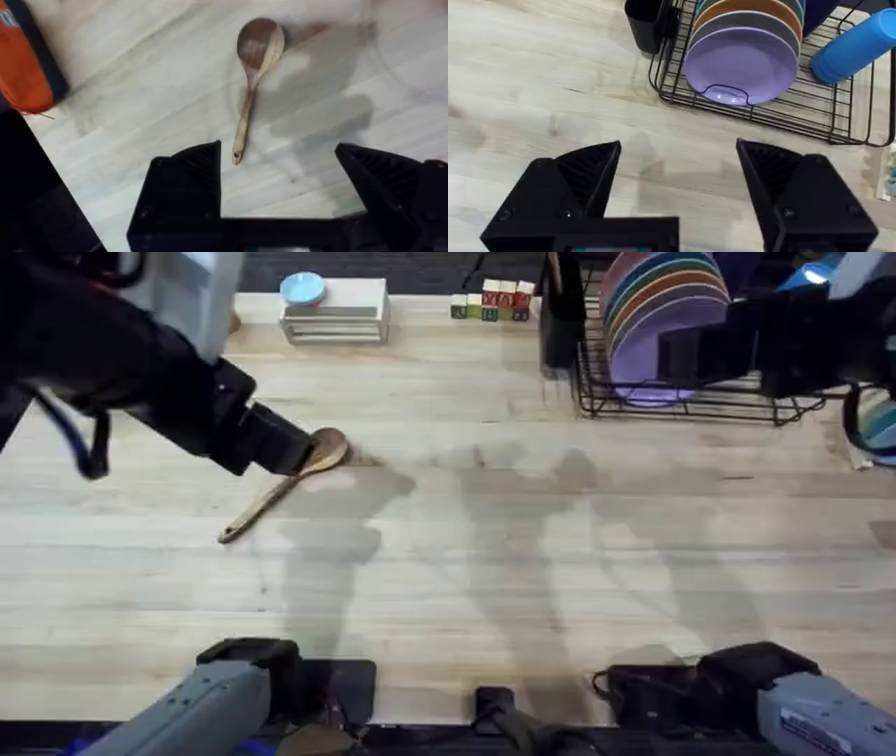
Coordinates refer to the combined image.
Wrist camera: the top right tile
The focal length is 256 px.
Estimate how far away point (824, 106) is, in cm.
50.7
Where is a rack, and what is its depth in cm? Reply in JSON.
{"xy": [679, 94], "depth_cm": 47.5}
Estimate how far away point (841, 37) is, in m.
0.44
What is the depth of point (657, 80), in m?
0.49
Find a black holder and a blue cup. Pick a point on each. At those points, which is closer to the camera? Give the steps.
Black holder: pixel (647, 25), depth ≈ 37.5 cm
Blue cup: pixel (853, 45), depth ≈ 41.3 cm
Depths: 37.5 < 41.3
Closer to the camera: black holder
